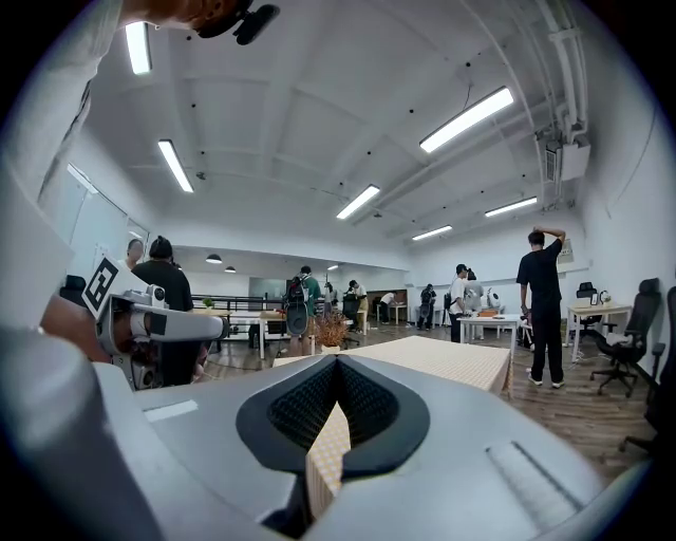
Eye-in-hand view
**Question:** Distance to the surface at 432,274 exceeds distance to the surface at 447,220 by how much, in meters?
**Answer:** 0.98 m

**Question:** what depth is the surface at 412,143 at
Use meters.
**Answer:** 2.11 m

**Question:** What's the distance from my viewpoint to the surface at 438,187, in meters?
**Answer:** 2.97 m

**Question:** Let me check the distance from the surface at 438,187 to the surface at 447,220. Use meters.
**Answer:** 1.54 m

